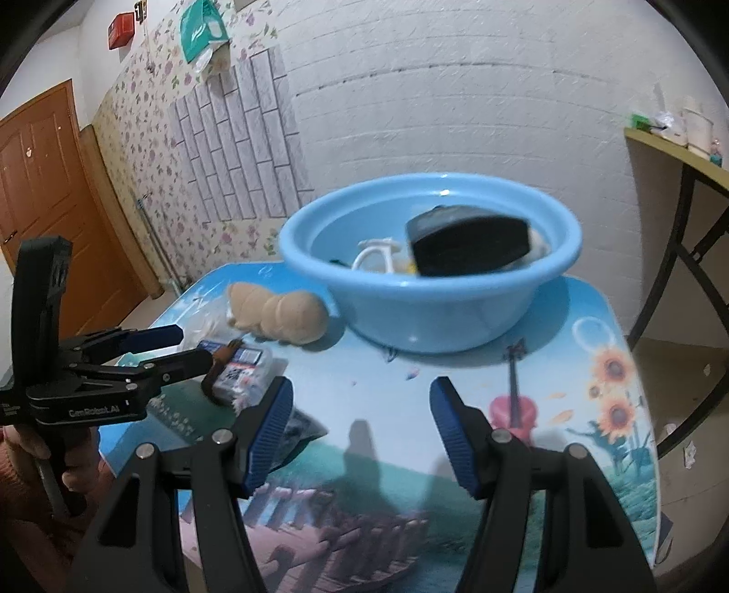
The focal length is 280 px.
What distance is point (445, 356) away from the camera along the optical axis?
21.1cm

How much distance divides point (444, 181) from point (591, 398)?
280 mm

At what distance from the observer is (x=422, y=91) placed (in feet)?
1.66

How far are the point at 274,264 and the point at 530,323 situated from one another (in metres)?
0.35

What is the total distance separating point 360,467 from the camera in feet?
0.50

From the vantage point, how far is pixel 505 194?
25.9 cm

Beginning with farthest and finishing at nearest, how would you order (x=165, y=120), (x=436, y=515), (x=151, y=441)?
(x=165, y=120)
(x=151, y=441)
(x=436, y=515)

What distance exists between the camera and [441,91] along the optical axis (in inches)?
19.34

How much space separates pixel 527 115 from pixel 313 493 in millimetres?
752

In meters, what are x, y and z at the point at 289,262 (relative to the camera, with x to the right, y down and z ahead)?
(-0.048, -0.029, 0.179)

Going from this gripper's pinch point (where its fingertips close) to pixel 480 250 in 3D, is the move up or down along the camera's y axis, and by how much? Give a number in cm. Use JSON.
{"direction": "up", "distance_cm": 6.2}

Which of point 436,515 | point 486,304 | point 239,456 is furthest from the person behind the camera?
point 486,304

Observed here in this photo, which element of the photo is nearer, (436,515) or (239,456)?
(239,456)

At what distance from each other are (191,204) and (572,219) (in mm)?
1355

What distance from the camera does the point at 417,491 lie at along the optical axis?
133 millimetres

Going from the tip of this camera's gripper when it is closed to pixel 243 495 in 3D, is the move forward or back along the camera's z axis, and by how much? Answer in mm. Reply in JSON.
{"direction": "back", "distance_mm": 71}

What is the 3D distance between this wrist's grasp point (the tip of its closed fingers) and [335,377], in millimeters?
90

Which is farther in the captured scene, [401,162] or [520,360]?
[401,162]

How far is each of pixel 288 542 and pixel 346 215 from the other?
305 mm

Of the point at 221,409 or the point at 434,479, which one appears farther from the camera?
the point at 221,409

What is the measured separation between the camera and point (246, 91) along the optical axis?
0.63 m

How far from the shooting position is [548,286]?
0.25 metres

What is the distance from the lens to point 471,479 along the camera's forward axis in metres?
0.06

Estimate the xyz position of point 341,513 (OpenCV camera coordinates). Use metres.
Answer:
(-0.012, 0.118, 0.129)

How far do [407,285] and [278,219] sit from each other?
3.011 ft

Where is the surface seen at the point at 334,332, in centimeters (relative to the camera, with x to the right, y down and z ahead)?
(-2.5, 2.3, 25.6)

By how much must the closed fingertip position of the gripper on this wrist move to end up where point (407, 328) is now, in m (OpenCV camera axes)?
(0.029, -0.022, 0.055)
